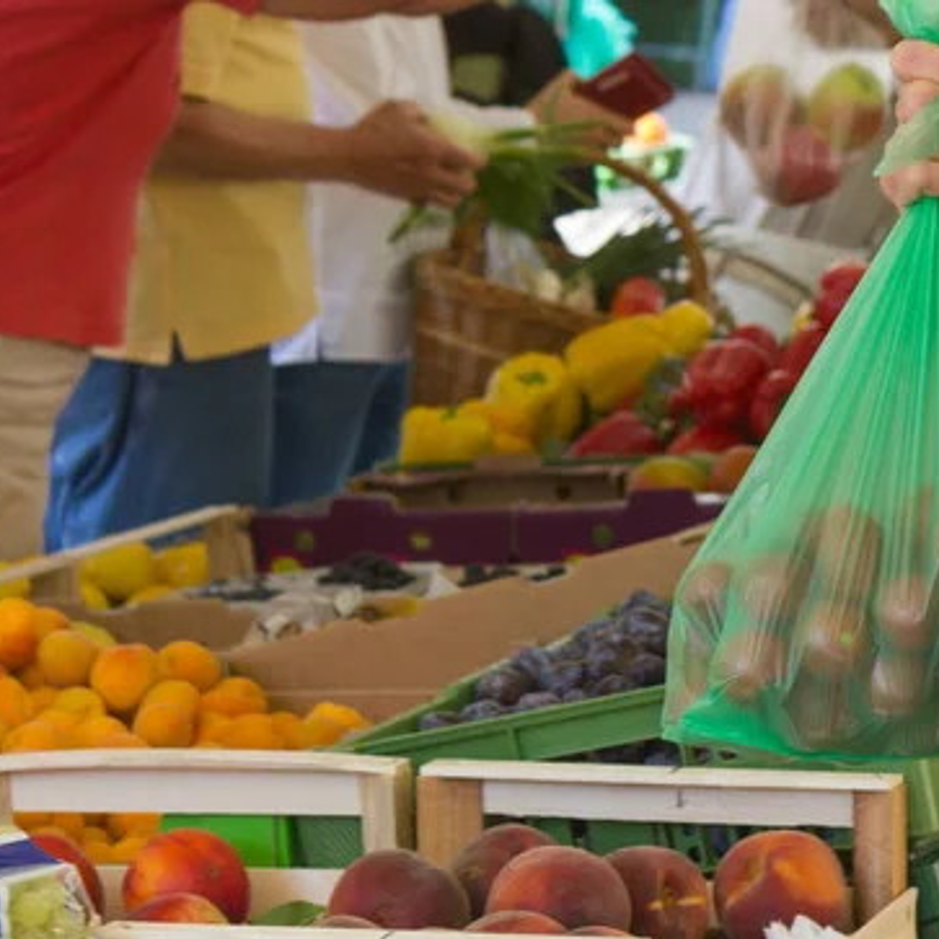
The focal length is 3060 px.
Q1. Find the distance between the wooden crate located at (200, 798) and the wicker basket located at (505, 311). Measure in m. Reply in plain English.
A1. The distance from the wooden crate located at (200, 798) to the wicker basket located at (505, 311) is 1.96 m.

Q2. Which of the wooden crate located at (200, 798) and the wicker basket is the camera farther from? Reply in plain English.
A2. Of the wooden crate located at (200, 798) and the wicker basket, the one with the larger depth is the wicker basket.

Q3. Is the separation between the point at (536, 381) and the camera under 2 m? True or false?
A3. False

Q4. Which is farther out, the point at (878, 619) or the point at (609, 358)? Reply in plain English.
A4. Looking at the point at (878, 619) and the point at (609, 358), the one further back is the point at (609, 358).

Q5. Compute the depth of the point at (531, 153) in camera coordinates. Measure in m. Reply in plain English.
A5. From the viewpoint of this photo, the point at (531, 153) is 3.64 m away.

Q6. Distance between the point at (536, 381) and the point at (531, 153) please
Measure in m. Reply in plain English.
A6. distance from the point at (536, 381) to the point at (531, 153) is roughly 0.33 m

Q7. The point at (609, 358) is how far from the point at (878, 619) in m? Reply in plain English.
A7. The distance from the point at (878, 619) to the point at (609, 358) is 1.89 m.

